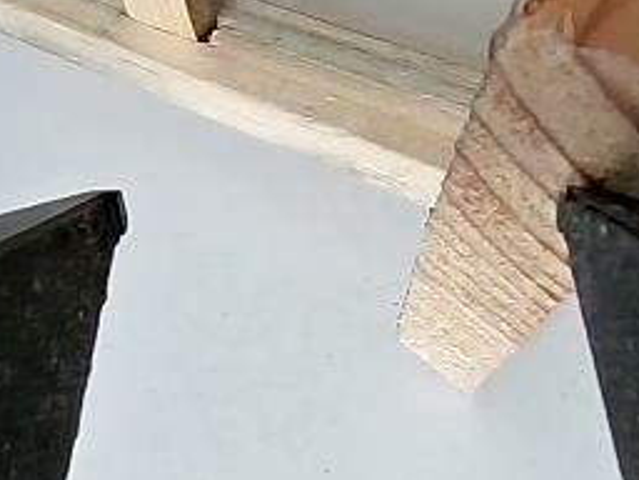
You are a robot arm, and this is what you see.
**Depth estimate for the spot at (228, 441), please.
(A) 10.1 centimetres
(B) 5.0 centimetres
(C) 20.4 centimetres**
C

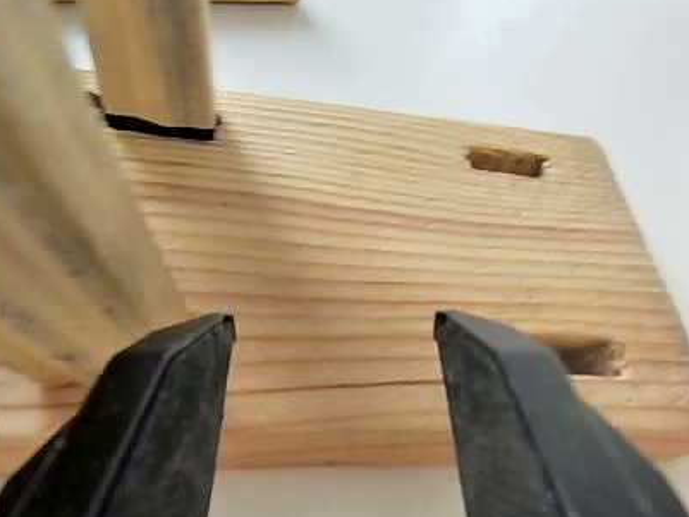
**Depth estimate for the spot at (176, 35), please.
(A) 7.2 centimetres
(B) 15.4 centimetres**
B

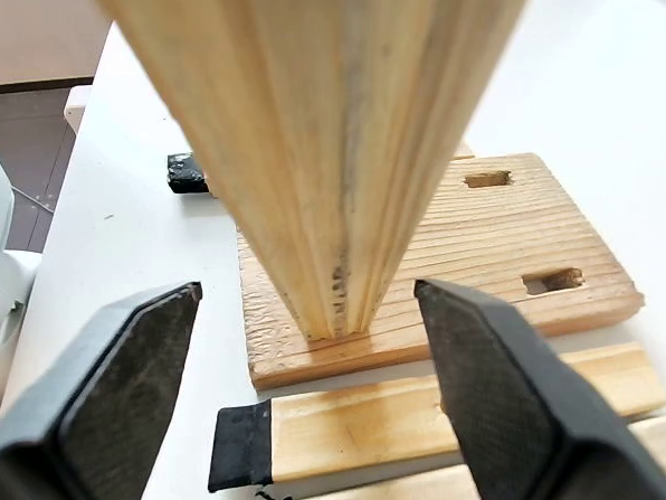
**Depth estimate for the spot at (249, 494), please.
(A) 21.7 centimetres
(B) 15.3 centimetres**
B

